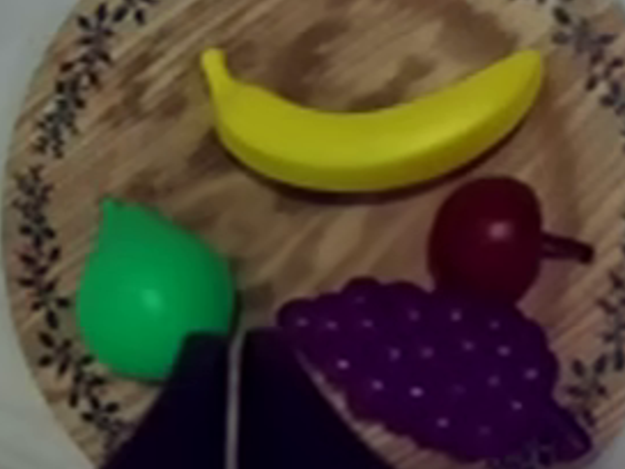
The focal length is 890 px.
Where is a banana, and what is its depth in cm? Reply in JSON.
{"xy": [373, 150], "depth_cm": 36.2}
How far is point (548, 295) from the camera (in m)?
0.363
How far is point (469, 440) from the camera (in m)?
0.322
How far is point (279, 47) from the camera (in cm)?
41.9
